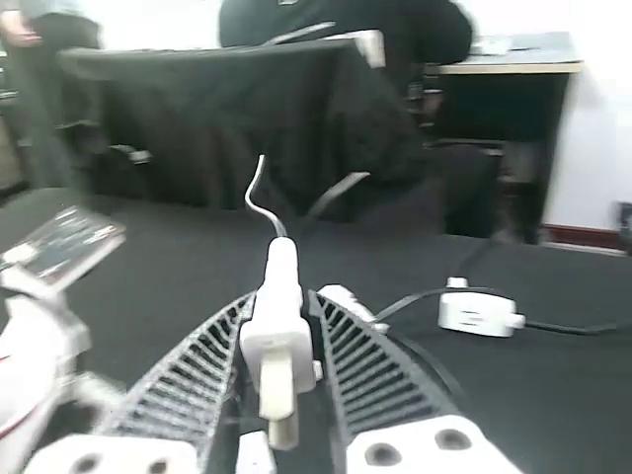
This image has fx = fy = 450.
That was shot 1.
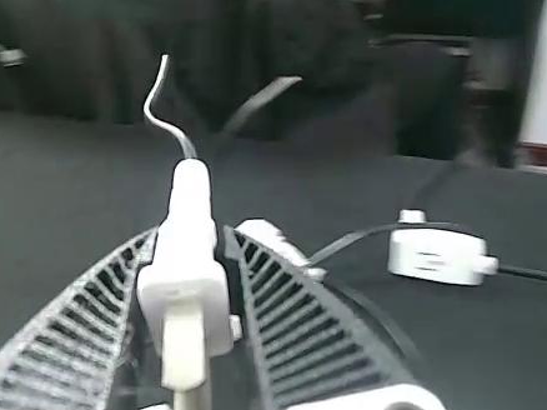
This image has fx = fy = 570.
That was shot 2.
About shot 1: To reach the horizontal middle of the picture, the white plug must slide left.
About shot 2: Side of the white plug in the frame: right.
